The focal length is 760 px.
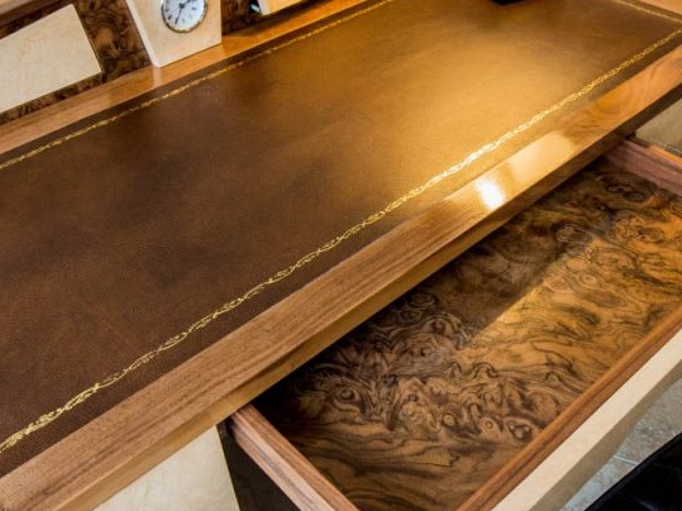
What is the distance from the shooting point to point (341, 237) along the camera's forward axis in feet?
2.54

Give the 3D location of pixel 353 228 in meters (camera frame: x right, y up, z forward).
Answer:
(0.01, 0.03, 0.79)

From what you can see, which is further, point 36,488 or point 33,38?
point 33,38

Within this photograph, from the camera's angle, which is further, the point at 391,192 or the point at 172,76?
the point at 172,76

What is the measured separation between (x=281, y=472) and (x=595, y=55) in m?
0.73

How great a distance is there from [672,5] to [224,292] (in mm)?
837

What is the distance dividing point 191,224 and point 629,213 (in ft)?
1.78

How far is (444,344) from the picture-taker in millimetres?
821

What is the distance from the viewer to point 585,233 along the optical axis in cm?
96

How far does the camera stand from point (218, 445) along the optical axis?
2.12 ft

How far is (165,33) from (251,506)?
842mm

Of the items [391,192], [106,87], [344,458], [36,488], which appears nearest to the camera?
[36,488]

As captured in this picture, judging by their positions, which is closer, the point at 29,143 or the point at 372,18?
the point at 29,143

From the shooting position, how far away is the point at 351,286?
0.71 meters

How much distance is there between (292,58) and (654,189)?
500 millimetres

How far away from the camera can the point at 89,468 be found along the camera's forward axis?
546 millimetres

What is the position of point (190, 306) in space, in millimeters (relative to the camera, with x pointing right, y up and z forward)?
(-141, -48, 694)

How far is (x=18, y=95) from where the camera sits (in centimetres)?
94

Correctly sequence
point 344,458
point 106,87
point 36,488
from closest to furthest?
point 36,488
point 344,458
point 106,87

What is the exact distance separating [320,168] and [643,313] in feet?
1.24

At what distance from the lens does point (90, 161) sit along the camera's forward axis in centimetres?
89

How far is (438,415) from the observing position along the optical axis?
29.4 inches

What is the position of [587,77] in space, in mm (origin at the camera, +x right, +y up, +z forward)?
(303, 220, 1025)
